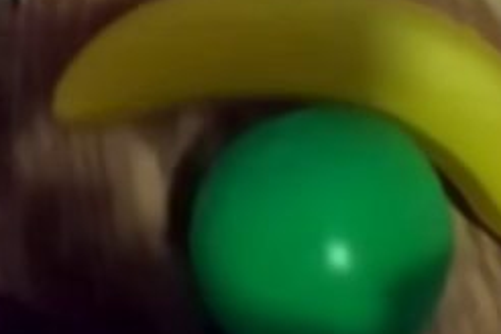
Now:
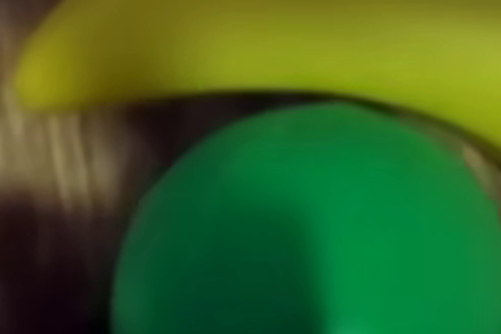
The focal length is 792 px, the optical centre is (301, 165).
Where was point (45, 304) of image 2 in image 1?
[70, 284]
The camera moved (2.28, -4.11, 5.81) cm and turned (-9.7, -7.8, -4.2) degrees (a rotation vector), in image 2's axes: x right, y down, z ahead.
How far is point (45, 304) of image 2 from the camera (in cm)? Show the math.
Match in image 1: (70, 284)
Lens distortion: too large to triangulate
Depth ≈ 18.0 cm
